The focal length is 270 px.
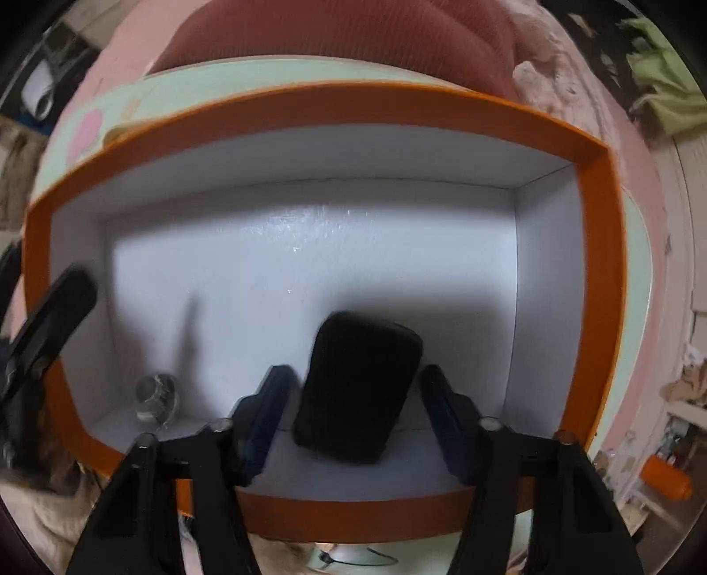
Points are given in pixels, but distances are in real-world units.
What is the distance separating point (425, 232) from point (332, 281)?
4.7 centimetres

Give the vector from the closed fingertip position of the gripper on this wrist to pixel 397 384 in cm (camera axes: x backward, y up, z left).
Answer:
(2.0, 0.2, -1.7)

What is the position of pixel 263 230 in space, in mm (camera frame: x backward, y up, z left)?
(-111, 30, 38)

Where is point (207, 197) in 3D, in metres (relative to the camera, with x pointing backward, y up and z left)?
(-0.110, 0.049, 0.068)

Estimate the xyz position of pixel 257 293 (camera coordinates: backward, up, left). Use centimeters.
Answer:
(-11.4, 0.3, 4.1)

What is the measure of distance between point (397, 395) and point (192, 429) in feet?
0.362

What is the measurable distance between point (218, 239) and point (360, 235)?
0.207 feet

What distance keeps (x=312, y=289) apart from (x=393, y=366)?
0.047 metres

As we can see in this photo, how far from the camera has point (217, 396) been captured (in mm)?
122

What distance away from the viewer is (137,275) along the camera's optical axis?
4.55 inches

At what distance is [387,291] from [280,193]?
0.063 metres

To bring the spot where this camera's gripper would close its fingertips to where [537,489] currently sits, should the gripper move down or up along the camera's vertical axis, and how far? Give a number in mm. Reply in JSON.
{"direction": "down", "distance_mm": 20}

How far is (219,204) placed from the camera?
11.0 centimetres

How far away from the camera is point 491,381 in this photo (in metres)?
0.123

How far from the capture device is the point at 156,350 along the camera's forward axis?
0.393ft

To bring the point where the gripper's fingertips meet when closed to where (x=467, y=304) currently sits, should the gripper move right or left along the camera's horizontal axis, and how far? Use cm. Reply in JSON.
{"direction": "right", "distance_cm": 5.2}

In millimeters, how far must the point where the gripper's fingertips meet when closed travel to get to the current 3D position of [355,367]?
22

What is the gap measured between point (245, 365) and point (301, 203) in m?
0.078

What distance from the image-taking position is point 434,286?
0.388ft

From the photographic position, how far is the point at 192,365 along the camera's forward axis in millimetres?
120

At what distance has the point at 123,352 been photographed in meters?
0.120

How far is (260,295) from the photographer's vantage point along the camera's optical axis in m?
0.114
